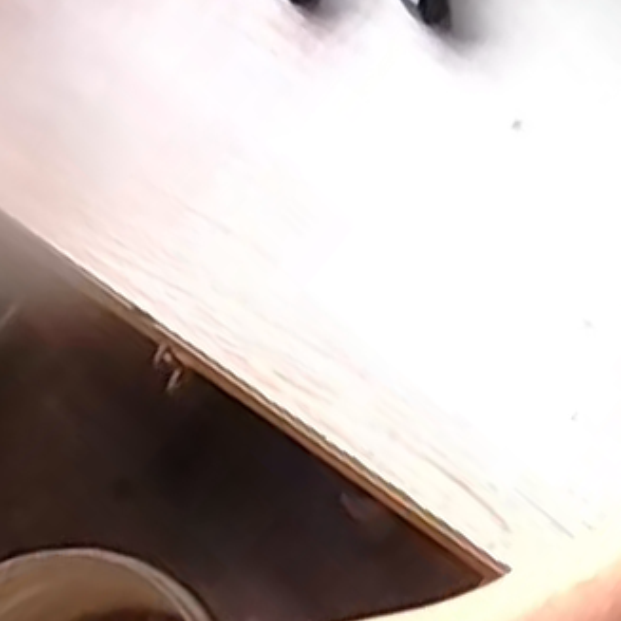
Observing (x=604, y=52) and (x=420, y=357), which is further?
(x=604, y=52)

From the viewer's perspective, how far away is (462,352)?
43.6 cm

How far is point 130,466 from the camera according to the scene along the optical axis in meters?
1.252

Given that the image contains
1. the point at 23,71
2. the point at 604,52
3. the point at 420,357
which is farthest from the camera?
the point at 23,71

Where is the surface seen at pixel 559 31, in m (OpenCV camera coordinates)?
(0.101, -0.113, 0.493)

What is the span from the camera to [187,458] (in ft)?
4.118

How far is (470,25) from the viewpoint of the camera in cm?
49.8

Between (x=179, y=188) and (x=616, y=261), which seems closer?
(x=616, y=261)

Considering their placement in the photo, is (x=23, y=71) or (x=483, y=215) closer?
(x=483, y=215)

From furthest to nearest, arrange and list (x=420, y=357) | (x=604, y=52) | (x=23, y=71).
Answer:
1. (x=23, y=71)
2. (x=604, y=52)
3. (x=420, y=357)

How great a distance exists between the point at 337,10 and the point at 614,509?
0.777 ft

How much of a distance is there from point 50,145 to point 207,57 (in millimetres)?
72

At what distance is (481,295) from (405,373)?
40 millimetres

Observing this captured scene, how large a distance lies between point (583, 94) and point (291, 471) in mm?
848

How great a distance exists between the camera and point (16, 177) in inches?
20.10

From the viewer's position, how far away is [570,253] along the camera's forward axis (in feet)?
1.467

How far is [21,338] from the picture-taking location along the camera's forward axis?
120.5 cm

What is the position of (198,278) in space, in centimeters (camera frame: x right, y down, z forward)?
(-4.1, -1.2, 47.6)

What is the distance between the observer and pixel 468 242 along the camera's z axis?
1.486 feet

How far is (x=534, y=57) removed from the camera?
49.0 centimetres

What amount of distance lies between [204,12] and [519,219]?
0.541ft

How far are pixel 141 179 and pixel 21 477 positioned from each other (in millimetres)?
803

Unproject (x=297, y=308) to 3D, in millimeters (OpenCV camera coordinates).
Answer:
(-4, -1, 458)
